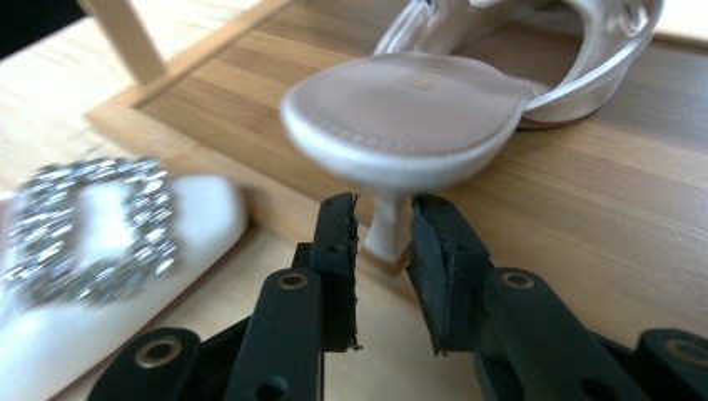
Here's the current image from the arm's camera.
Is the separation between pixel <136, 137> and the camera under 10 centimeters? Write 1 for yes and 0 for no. 0
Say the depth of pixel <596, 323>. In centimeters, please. approx. 12 centimeters
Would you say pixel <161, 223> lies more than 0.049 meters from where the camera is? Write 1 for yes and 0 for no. 1
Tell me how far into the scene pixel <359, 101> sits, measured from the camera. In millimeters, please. approx. 81 millimeters
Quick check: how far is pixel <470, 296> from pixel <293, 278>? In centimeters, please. approx. 4 centimeters
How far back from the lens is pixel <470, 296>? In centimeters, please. approx. 8 centimeters
